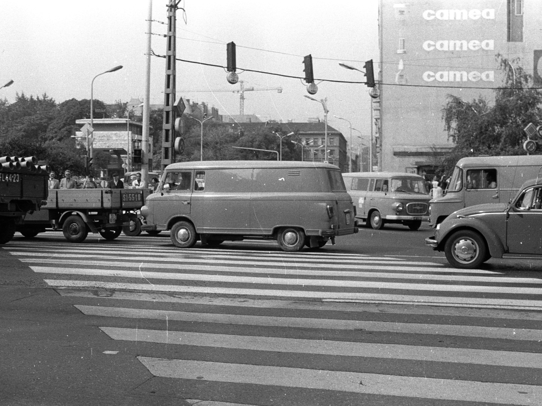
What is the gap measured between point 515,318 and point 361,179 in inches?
730

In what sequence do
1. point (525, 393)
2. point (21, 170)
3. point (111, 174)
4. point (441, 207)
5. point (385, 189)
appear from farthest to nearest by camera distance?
point (111, 174) > point (385, 189) > point (441, 207) > point (21, 170) > point (525, 393)

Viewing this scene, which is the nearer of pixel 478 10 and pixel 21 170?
pixel 21 170

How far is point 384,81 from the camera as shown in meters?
62.0

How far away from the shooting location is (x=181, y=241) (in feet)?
51.7

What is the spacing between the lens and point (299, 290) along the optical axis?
9.28 meters

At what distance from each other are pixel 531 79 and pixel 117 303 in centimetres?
4404

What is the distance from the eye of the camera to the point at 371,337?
645 centimetres

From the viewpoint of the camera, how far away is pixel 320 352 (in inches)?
230

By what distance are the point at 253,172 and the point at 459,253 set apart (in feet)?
17.5

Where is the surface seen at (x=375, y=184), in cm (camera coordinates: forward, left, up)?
(2517, -393, 69)

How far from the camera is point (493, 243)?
11.6 meters

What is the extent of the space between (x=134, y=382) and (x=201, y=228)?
1074 cm

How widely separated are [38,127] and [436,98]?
34.9 m

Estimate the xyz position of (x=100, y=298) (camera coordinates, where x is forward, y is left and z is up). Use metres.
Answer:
(8.57, 2.20, -1.23)

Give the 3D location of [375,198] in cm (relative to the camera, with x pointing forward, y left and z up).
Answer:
(2484, -389, 15)

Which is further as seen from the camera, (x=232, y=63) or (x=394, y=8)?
(x=394, y=8)

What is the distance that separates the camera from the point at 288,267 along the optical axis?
38.6 feet

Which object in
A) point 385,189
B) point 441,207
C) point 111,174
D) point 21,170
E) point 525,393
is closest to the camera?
point 525,393

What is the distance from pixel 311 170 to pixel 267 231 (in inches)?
67.1

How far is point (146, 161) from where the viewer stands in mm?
24464

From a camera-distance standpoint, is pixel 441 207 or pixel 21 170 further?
pixel 441 207

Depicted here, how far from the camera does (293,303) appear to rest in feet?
27.2
